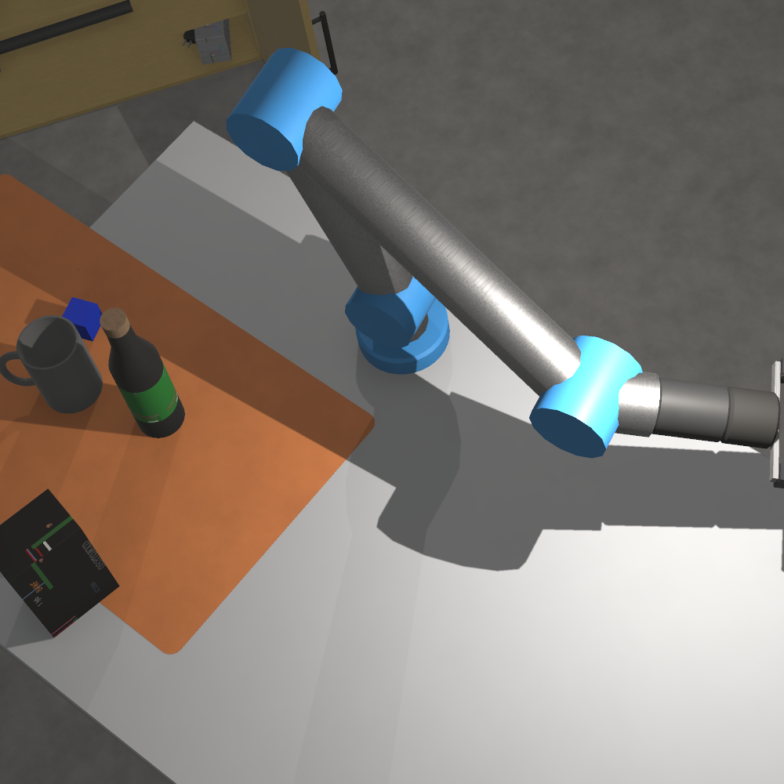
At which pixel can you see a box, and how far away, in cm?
[52,564], 179.1 cm

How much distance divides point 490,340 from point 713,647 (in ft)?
1.419

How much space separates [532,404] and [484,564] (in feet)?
0.705

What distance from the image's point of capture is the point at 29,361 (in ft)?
6.593

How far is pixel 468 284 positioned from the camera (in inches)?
66.65

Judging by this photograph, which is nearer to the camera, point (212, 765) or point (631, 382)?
point (631, 382)

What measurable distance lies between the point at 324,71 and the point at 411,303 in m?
0.327

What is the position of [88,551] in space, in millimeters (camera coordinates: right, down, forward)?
(-337, 178, 1824)

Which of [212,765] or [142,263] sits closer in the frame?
[212,765]

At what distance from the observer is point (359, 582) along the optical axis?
6.211 feet

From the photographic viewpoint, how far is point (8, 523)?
1.791m

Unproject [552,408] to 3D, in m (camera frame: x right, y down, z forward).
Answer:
(0.164, 0.017, 1.673)

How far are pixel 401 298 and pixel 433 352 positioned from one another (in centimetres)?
11.1

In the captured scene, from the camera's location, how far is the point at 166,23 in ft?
10.639

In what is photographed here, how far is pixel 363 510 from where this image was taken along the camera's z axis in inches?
76.28

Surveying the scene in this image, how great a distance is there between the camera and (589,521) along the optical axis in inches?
74.73

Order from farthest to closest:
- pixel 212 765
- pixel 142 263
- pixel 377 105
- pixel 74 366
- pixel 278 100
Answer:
1. pixel 377 105
2. pixel 142 263
3. pixel 74 366
4. pixel 212 765
5. pixel 278 100

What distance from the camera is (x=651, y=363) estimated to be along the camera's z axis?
2.922m

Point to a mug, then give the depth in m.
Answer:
(61, 379), 1.977 m
